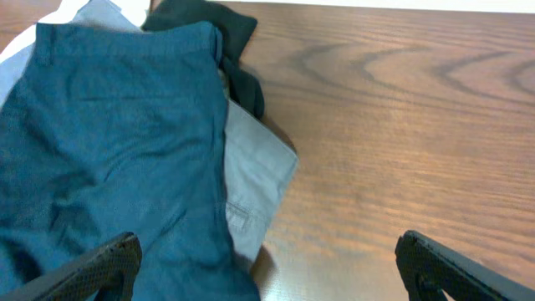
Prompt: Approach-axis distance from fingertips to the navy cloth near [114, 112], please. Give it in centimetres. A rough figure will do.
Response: about 23 cm

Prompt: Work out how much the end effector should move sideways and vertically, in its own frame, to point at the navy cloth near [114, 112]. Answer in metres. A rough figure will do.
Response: left 0.18 m, down 0.03 m

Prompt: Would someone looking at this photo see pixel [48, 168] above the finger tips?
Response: yes

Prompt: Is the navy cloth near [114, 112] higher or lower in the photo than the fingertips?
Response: higher

